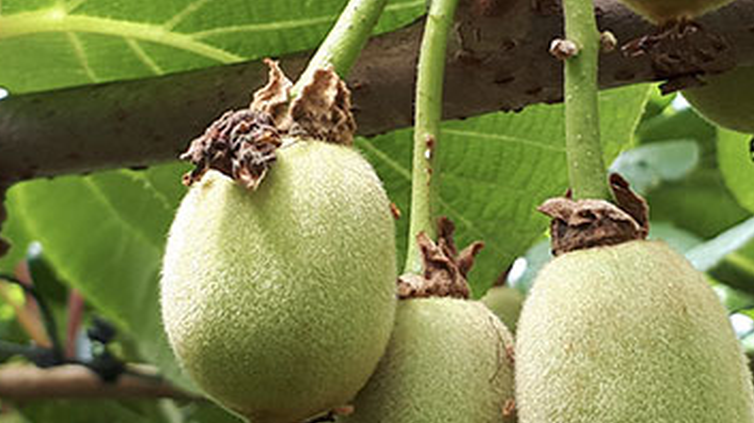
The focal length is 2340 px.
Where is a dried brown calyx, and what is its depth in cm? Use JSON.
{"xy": [274, 124], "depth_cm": 41.1}
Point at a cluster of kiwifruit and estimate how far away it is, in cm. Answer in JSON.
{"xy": [586, 315], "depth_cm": 40.4}
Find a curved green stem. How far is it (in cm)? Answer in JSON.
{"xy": [432, 107], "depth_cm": 43.9}
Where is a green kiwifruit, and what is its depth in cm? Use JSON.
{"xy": [633, 400], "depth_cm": 39.8}
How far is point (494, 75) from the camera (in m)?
0.502
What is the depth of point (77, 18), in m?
0.585
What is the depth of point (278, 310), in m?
0.396
